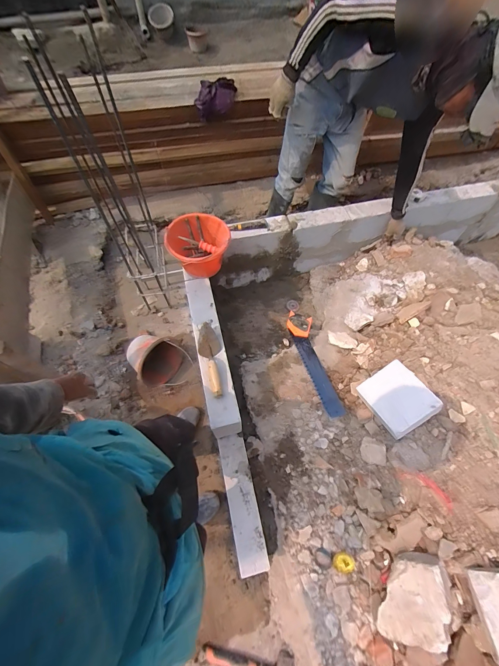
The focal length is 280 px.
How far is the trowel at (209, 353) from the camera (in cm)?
99.1
